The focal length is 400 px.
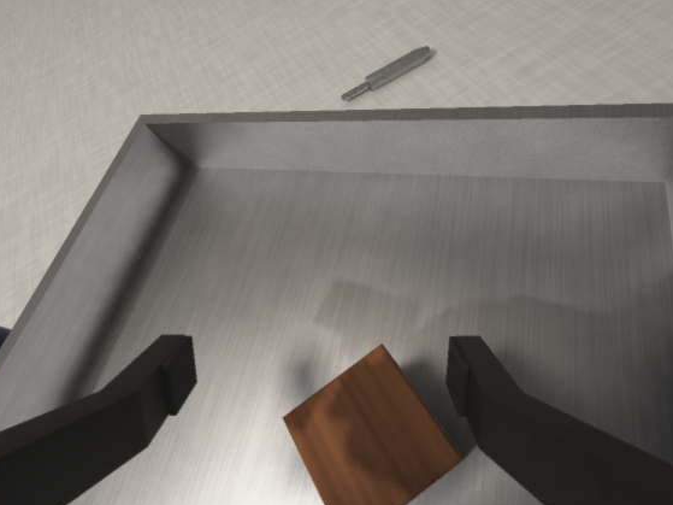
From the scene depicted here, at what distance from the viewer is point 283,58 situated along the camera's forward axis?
27.6 cm

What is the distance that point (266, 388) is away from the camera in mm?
169

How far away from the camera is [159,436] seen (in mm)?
173

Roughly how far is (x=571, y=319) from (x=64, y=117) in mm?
375

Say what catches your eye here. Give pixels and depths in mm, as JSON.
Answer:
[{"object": "tray", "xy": [406, 265], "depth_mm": 175}, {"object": "plug", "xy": [390, 71], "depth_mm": 229}, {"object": "cube", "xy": [370, 442], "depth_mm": 113}]

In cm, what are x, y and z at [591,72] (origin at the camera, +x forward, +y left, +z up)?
(19.7, -13.2, 9.3)

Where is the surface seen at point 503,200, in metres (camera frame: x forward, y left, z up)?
(0.175, -0.076, 0.024)

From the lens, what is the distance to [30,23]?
42.8 centimetres

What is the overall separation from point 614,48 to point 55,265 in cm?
29.6

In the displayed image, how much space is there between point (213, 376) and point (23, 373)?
3.06 inches

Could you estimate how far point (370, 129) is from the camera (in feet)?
0.57

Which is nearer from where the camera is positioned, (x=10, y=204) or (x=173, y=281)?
(x=173, y=281)

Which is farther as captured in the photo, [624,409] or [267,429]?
[267,429]

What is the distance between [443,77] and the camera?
0.739ft

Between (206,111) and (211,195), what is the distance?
80 mm

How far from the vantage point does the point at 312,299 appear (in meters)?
0.18

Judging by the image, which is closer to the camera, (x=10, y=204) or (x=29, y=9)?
(x=10, y=204)

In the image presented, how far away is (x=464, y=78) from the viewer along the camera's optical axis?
0.22 meters
